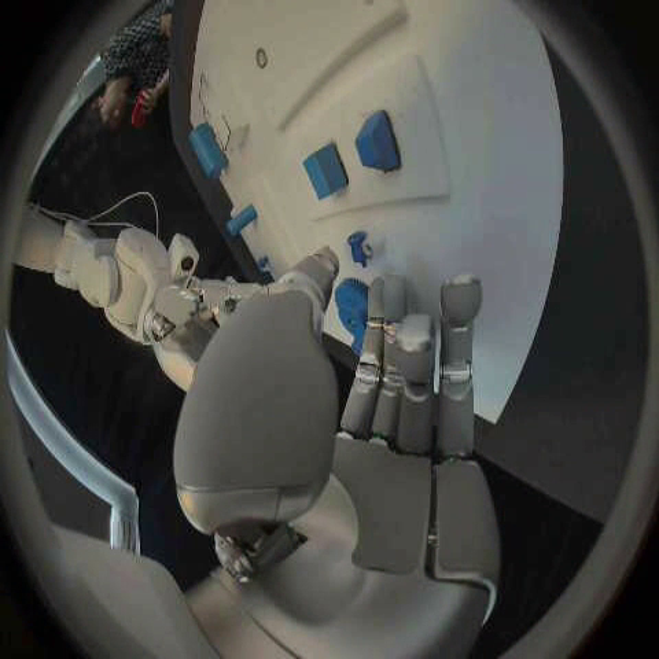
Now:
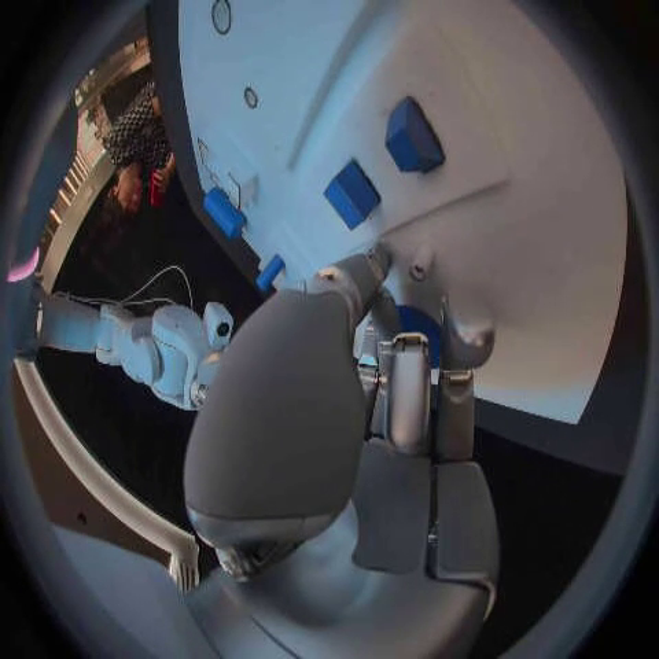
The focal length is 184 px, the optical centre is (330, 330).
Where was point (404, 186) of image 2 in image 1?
[368, 177]
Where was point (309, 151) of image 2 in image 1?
[299, 123]
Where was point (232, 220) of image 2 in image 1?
[214, 160]
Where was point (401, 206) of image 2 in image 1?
[363, 192]
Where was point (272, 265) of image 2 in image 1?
[245, 214]
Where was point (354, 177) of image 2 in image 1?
[331, 158]
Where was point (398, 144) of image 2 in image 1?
[364, 145]
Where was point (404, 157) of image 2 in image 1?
[366, 155]
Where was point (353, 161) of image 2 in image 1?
[332, 144]
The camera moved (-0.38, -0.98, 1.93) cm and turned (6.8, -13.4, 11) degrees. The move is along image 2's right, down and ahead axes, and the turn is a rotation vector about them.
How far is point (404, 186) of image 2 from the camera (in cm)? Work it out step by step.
Same point in image 1: (368, 177)
Lens distortion: too large to triangulate
Estimated depth ≈ 6.7 cm
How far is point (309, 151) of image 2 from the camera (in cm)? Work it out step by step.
Same point in image 1: (299, 123)
Lens distortion: too large to triangulate
Estimated depth ≈ 8.7 cm
